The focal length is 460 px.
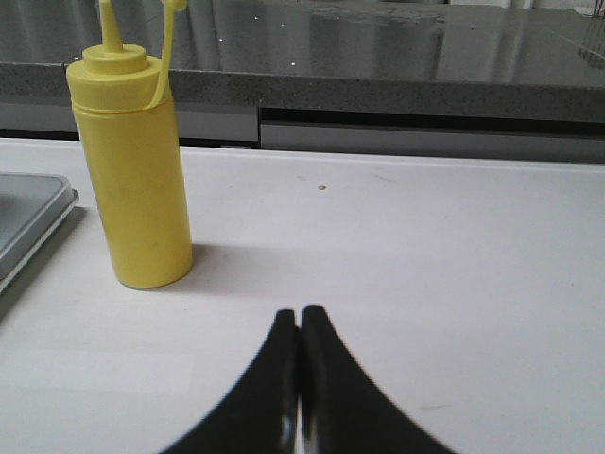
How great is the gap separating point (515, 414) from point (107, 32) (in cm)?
33.2

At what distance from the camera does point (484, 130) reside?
0.58m

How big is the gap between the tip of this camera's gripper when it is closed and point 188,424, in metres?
0.18

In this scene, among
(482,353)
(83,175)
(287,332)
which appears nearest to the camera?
(287,332)

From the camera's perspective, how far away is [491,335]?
1.079 ft

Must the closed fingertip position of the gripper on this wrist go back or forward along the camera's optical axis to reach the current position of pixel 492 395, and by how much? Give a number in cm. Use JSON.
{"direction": "forward", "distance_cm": 17.0}

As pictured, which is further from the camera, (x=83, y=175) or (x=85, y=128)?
(x=83, y=175)

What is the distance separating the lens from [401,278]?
0.38 metres

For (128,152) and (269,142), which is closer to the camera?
(128,152)

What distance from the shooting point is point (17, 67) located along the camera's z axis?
1.772 ft

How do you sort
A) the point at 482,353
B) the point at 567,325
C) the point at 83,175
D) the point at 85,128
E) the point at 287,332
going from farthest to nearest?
the point at 83,175
the point at 567,325
the point at 482,353
the point at 85,128
the point at 287,332

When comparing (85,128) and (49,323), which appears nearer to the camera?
(85,128)

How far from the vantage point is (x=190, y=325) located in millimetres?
330

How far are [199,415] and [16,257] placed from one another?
0.616 ft

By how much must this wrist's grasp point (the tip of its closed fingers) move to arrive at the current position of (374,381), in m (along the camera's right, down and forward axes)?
(0.044, 0.072, 0.177)

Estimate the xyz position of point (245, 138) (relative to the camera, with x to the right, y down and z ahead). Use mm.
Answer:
(-69, -98, 592)

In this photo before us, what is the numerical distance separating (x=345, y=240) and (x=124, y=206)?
7.68 inches

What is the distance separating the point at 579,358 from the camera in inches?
12.28

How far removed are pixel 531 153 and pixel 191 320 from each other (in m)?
0.46

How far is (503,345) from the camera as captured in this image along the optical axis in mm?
320

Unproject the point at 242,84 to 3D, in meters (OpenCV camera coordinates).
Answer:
(-0.065, -0.150, 0.533)

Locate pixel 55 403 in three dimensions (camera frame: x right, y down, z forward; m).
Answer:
(-0.144, 0.110, 0.276)

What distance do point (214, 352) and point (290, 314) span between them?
0.714 feet

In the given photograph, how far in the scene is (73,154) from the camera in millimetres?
563

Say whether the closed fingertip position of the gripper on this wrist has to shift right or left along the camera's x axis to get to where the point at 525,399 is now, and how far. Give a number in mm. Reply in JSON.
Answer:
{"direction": "right", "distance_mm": 134}

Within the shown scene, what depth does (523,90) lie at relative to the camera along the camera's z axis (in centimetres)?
51.6

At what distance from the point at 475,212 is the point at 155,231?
0.31 metres
